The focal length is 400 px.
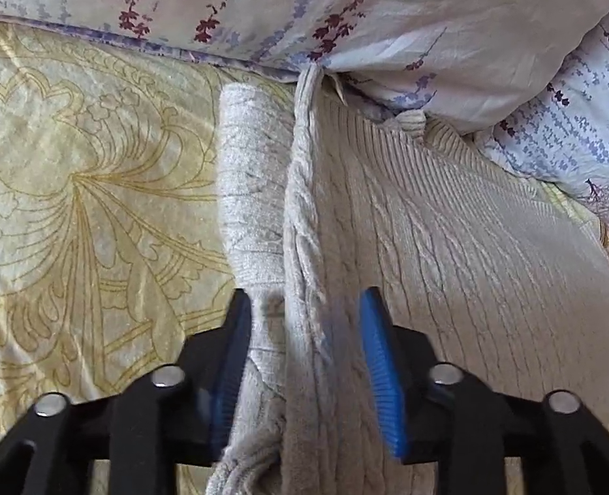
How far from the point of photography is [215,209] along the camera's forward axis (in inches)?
6.63

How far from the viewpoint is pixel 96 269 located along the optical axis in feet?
0.414

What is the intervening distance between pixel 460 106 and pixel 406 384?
245 mm

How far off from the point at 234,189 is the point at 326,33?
0.103 meters

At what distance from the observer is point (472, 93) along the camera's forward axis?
25.5cm

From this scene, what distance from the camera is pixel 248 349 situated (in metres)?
0.100

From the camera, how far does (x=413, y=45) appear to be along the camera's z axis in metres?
0.197

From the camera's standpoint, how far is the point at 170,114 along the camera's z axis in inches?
7.00

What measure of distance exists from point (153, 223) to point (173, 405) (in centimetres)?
9.2

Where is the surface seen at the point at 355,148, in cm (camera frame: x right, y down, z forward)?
(2.8, -5.4, 21.4)

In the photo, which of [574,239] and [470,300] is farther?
[574,239]

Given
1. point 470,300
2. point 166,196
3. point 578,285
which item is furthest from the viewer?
point 578,285

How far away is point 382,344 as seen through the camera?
0.303ft

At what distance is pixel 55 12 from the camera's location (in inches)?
5.46

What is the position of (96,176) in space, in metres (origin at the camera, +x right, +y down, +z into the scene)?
(-0.082, -0.026, 0.141)

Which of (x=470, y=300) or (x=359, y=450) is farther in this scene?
(x=470, y=300)

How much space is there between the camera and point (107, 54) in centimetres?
17.3

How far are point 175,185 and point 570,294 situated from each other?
0.288 m

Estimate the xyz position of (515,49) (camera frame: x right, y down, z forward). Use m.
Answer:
(0.145, -0.131, 0.220)

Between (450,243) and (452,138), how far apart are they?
133 mm

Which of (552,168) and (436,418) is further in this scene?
(552,168)

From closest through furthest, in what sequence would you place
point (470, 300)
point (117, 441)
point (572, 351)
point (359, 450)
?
point (117, 441), point (359, 450), point (470, 300), point (572, 351)

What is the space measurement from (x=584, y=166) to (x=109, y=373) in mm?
486
